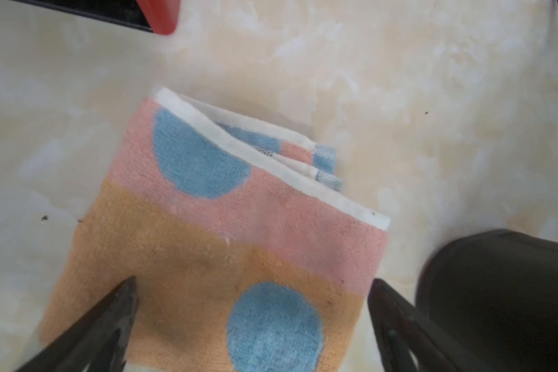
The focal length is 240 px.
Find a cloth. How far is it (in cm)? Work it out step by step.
Location: (249, 251)
Endpoints: (87, 211), (361, 305)
Span in pixels = sqrt((361 - 87)^2 + (305 - 211)^2) = 290 px
True span: about 12.0 cm
Distance from the camera = focal length * true span / span in pixels = 240 * 12.0 / 290 = 9.9 cm
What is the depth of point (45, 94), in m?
0.120
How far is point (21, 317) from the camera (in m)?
0.116
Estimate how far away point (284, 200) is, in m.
0.105
